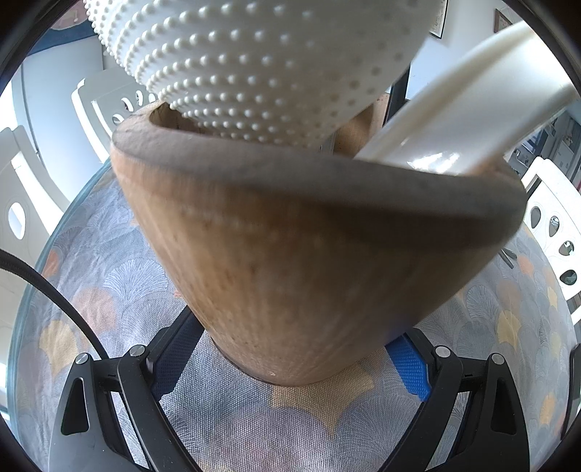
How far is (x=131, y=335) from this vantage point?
108 mm

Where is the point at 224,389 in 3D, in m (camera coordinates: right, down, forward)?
(-0.033, 0.077, 0.097)

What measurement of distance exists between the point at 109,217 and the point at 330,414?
0.806ft

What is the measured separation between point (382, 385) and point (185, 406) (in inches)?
4.38

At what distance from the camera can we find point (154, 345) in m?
0.066

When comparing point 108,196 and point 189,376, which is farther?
point 108,196

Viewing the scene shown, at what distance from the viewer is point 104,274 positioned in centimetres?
13.2

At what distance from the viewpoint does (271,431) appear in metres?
0.084

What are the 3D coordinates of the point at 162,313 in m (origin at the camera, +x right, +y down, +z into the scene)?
(-0.080, 0.045, 0.122)

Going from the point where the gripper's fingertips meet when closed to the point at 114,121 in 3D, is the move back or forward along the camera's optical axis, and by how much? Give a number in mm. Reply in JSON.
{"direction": "forward", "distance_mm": 204}

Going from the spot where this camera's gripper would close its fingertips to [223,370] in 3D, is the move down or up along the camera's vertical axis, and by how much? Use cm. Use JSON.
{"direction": "down", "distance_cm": 3.4}

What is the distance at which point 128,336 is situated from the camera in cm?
10.6

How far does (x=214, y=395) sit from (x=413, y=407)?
11.6cm

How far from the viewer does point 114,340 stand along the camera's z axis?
0.102m

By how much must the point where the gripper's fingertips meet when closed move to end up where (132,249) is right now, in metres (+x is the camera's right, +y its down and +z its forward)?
(-0.126, -0.029, 0.020)

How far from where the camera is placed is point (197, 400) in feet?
0.295

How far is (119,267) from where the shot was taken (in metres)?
0.138

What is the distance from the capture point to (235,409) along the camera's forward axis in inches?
3.55

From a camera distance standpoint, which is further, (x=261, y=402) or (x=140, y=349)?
(x=261, y=402)

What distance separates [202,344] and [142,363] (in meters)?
0.059

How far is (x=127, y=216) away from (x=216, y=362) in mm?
160

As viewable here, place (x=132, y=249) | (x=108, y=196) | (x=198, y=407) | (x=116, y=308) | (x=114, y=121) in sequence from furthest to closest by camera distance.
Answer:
(x=114, y=121), (x=108, y=196), (x=132, y=249), (x=116, y=308), (x=198, y=407)

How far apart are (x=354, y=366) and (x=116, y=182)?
302 millimetres

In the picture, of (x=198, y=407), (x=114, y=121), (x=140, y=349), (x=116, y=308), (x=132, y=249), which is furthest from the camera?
(x=114, y=121)

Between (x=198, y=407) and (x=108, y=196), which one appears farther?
(x=108, y=196)

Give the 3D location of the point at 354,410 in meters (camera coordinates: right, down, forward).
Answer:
(0.037, 0.092, 0.094)

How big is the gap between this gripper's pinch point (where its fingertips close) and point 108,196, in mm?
231
